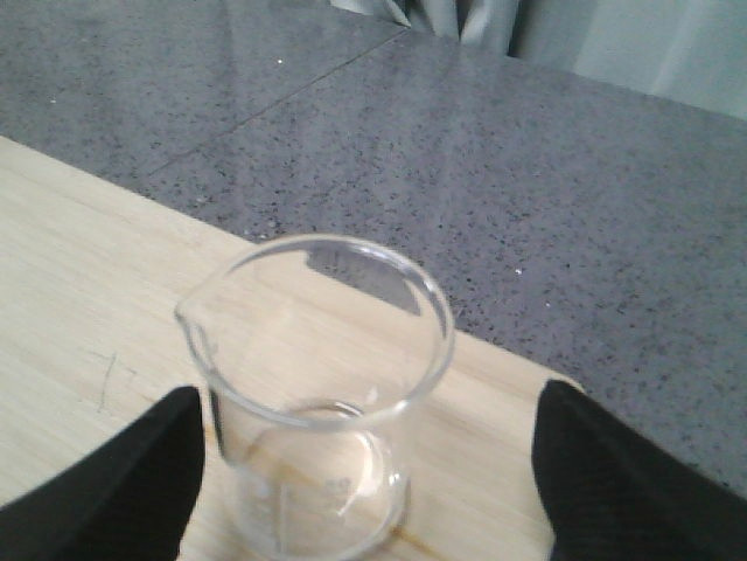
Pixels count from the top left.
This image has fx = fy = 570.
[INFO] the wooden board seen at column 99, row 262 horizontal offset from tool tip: left by 3.8 in
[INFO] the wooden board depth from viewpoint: 7.9 in
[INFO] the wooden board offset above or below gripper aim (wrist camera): up by 0.1 in
